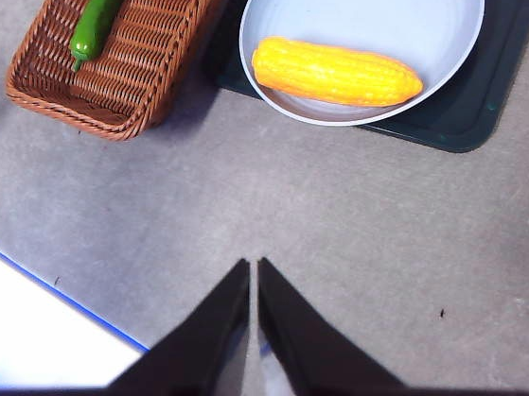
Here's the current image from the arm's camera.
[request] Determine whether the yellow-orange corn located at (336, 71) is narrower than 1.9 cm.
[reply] no
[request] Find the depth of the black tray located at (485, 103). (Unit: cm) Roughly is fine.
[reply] about 32 cm
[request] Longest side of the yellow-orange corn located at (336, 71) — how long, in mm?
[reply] about 137 mm
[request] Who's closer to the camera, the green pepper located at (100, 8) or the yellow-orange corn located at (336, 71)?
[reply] the yellow-orange corn
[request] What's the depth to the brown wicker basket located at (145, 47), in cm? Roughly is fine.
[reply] about 46 cm
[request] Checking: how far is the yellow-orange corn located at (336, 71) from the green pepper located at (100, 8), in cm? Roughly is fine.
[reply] about 29 cm
